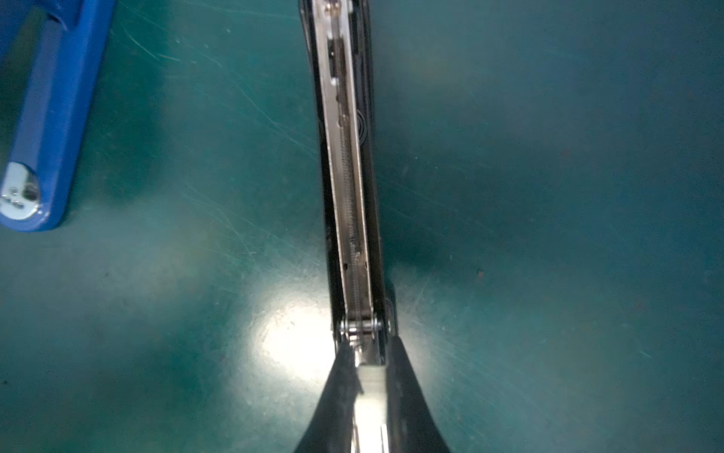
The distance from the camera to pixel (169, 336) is 5.6in.
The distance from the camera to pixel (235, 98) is 5.0in.
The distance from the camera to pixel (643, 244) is 4.7in.
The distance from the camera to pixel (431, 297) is 5.1in.
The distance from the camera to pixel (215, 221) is 5.3in.
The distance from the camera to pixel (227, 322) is 5.5in.
